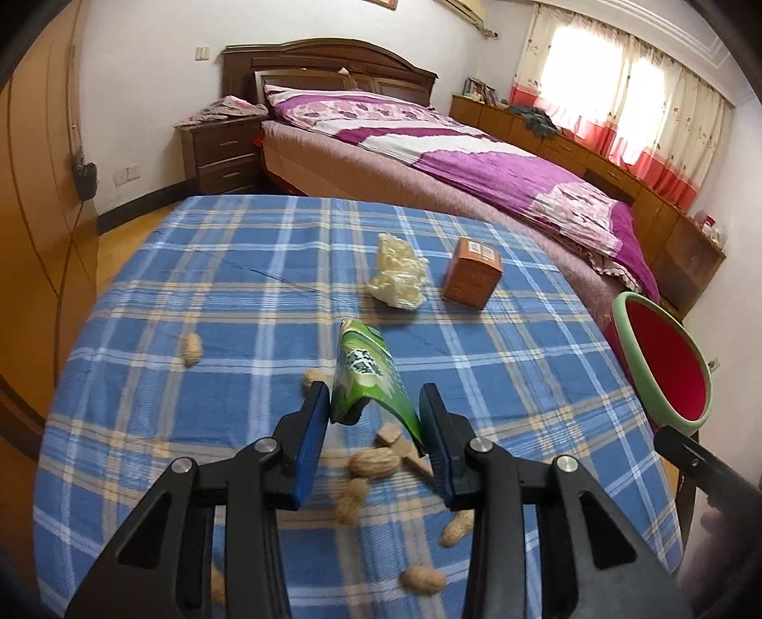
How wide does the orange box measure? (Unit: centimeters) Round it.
5
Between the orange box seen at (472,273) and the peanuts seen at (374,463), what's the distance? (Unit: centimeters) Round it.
18
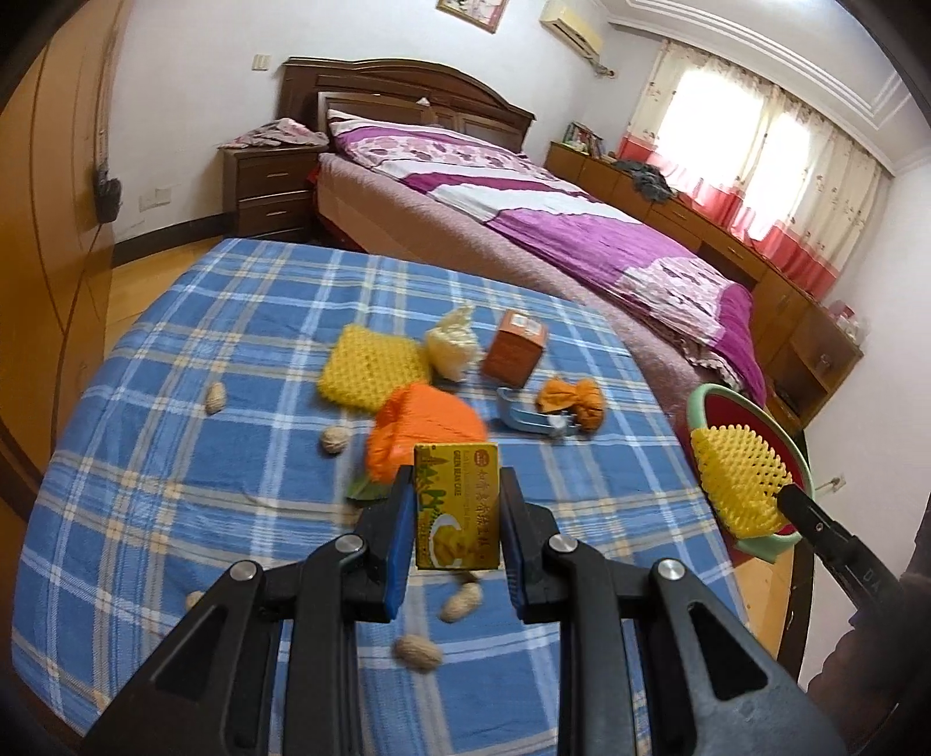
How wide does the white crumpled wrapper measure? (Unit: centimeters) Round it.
4
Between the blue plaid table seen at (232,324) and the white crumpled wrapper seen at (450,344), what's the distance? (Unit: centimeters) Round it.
21
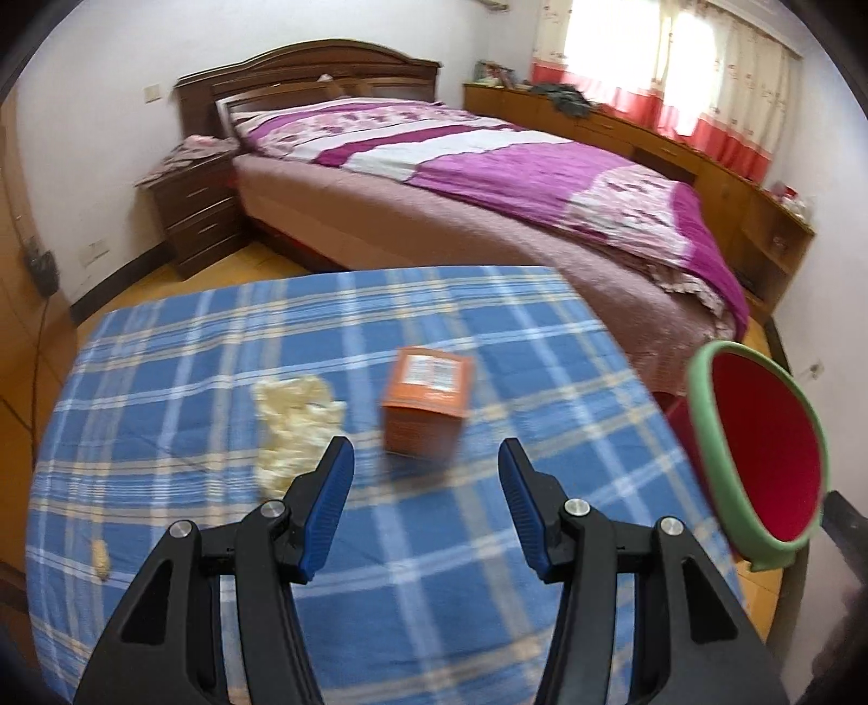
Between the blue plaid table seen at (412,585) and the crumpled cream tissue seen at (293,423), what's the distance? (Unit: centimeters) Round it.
11
